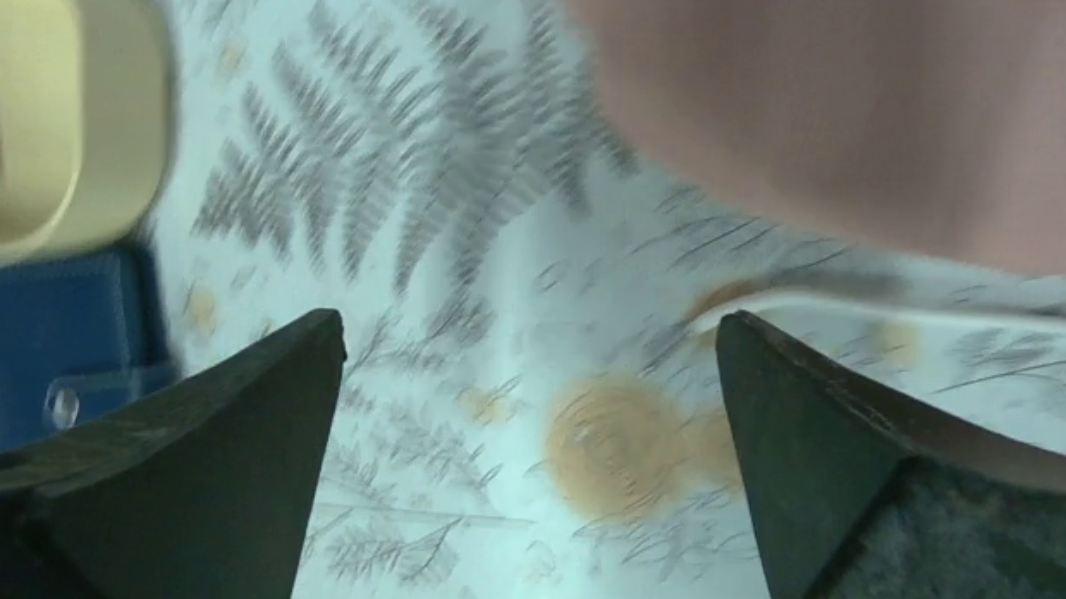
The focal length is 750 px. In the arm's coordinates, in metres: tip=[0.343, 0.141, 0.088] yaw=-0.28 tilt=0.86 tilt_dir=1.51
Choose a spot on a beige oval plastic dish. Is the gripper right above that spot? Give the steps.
Beige oval plastic dish: pixel (93, 24)
Where the gripper would land: (599, 285)
Offset right in the picture ≈ -0.157 m
Offset up in the picture ≈ 0.083 m
Picture right, in the arm's axes = (cos(yaw), sin(yaw)) = (cos(-0.28), sin(-0.28)) = (0.961, -0.276)
Picture up, in the arm's axes = (-sin(yaw), cos(yaw)) = (0.276, 0.961)
Move = offset right × picture right + offset up × picture up = -0.157 × (0.961, -0.276) + 0.083 × (0.276, 0.961) = (-0.128, 0.123) m
Goal = tip + move = (0.343, 0.141) + (-0.128, 0.123) = (0.215, 0.264) m
Distance to move = √((-0.128)² + 0.123²) = 0.178 m
Lined up (within 0.02 m)? 0.178 ≥ 0.02, so no
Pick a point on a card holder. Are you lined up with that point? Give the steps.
Card holder: pixel (62, 334)
Where the gripper would land: (599, 285)
Offset right in the picture ≈ -0.184 m
Offset up in the picture ≈ -0.019 m
Picture right, in the arm's axes = (cos(yaw), sin(yaw)) = (cos(-0.28), sin(-0.28)) = (0.961, -0.276)
Picture up, in the arm's axes = (-sin(yaw), cos(yaw)) = (0.276, 0.961)
Move = offset right × picture right + offset up × picture up = -0.184 × (0.961, -0.276) + (-0.019) × (0.276, 0.961) = (-0.182, 0.033) m
Goal = tip + move = (0.343, 0.141) + (-0.182, 0.033) = (0.161, 0.174) m
Distance to move = √((-0.182)² + 0.033²) = 0.185 m
Lined up (within 0.02 m)? 0.185 ≥ 0.02, so no
